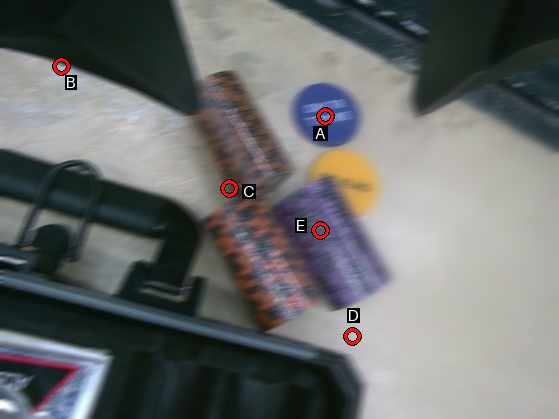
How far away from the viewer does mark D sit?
0.228 metres.

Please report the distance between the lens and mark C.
0.214 metres.

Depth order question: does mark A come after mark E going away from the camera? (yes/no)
Yes.

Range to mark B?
0.237 metres.

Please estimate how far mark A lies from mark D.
0.146 metres.

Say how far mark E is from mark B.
0.188 metres.

